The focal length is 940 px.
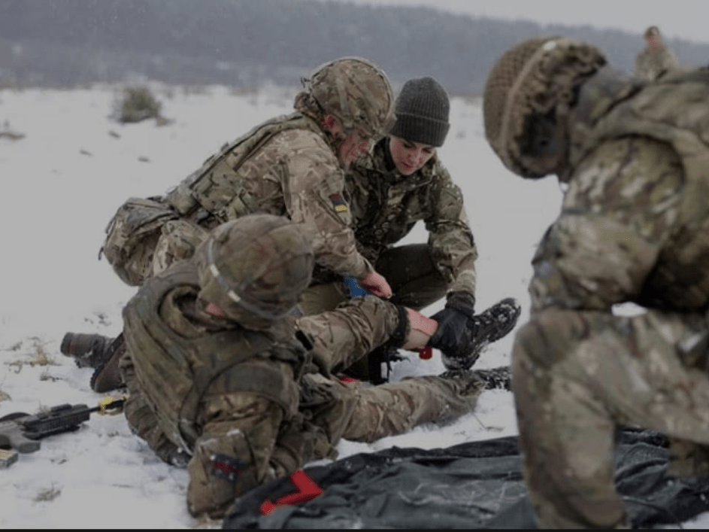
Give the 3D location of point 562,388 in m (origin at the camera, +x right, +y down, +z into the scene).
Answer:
(0.55, 0.32, 2.48)

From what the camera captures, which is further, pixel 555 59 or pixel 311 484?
pixel 311 484

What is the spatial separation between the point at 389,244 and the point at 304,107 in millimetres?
1331

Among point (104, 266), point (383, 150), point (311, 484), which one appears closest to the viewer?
point (311, 484)

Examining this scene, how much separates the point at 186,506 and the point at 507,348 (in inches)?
105

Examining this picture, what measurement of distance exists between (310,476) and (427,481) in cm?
42

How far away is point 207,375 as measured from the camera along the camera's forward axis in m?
3.33

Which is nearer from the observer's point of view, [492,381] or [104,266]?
[492,381]

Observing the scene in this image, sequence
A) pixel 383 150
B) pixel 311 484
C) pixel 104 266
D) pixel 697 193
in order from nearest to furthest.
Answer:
pixel 697 193 → pixel 311 484 → pixel 383 150 → pixel 104 266

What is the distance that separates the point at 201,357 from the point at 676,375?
164 centimetres

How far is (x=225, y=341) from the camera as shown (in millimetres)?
3385

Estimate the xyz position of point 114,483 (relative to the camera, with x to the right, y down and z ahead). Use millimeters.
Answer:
(-901, 816, 3539)

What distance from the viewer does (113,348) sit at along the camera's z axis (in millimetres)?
4532

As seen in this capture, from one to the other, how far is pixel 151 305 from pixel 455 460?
1291 millimetres

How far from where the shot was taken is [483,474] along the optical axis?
3457 millimetres

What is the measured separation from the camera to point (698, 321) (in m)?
2.53

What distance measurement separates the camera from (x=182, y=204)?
4.71m

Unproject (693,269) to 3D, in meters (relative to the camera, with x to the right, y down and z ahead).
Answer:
(0.90, 0.01, 2.50)

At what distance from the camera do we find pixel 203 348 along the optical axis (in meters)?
3.37

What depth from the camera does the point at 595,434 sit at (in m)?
2.46

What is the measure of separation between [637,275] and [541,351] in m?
0.32

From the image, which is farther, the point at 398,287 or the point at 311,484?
the point at 398,287

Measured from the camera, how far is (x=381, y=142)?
5.37m
